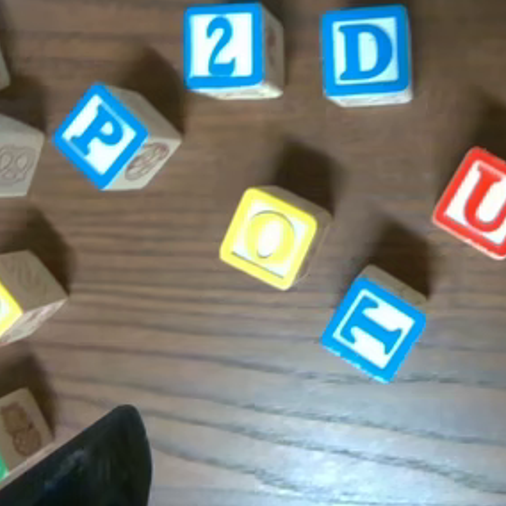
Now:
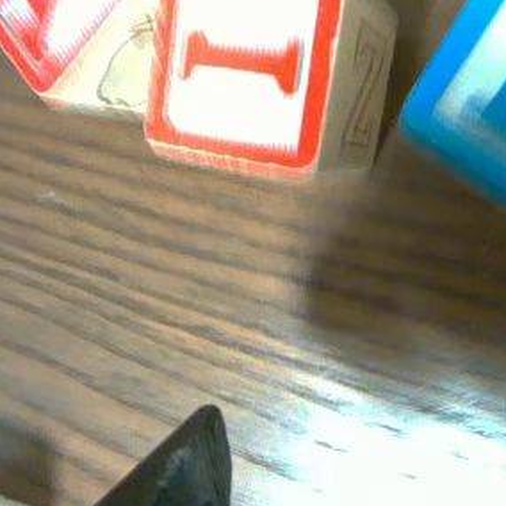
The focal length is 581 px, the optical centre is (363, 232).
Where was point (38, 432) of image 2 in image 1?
out of view
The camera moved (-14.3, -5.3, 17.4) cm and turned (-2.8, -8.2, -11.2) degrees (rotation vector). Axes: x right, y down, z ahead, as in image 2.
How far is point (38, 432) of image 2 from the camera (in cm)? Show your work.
Same point in image 1: out of view, so can't triangulate
Estimated depth ≈ 14.3 cm
